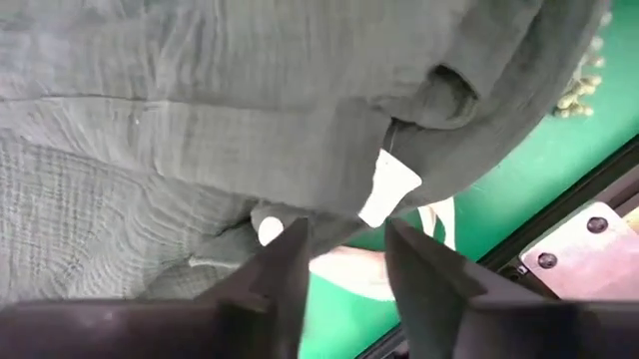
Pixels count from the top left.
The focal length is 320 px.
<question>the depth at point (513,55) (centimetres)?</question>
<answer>Approx. 13.9 centimeters</answer>
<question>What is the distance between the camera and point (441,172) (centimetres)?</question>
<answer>Approx. 15.6 centimeters</answer>
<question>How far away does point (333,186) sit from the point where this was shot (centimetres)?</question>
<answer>Approx. 14.6 centimeters</answer>
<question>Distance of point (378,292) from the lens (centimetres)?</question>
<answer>Approx. 18.9 centimeters</answer>
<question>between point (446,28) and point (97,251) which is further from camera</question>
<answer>Point (97,251)</answer>
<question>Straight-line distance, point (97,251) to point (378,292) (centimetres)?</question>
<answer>Approx. 18.7 centimeters</answer>
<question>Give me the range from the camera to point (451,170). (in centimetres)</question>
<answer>Approx. 15.6 centimeters</answer>
